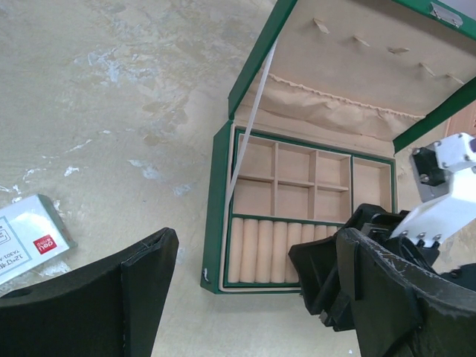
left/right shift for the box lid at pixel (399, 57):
119 mm to the right
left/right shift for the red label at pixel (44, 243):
184 mm to the left
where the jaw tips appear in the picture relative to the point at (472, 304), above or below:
above
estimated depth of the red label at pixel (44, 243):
260 mm
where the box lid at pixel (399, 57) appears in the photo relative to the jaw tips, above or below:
above
